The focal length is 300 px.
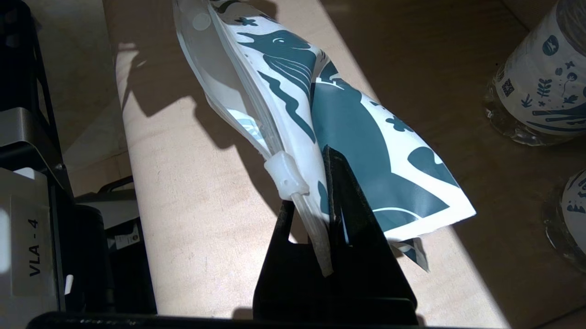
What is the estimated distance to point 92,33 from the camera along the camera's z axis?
4.404 ft

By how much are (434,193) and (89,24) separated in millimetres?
1736

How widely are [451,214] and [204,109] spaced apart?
197 millimetres

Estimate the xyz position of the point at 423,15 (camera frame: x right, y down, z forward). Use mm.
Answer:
(117, -134, 268)

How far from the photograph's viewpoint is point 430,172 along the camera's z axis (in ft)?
0.36

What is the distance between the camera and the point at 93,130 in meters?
1.15

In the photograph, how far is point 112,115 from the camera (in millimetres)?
1165

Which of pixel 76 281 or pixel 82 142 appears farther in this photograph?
pixel 82 142

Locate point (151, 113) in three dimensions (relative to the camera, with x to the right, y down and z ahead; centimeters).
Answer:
(-11.9, -4.1, 24.4)

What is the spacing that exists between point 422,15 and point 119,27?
28.8 centimetres

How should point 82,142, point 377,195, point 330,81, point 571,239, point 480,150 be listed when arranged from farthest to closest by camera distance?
point 82,142 → point 480,150 → point 571,239 → point 330,81 → point 377,195

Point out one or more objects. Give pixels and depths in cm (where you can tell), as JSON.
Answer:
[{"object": "bag", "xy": [357, 136], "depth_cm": 12.1}, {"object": "white zip slider", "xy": [286, 176]}]

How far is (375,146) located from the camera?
11.9 cm

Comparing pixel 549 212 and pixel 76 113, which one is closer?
pixel 549 212

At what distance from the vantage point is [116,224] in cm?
74.2

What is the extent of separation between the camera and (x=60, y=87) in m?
1.24

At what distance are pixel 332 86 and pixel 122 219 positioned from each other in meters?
0.78

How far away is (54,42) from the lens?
1.34 m
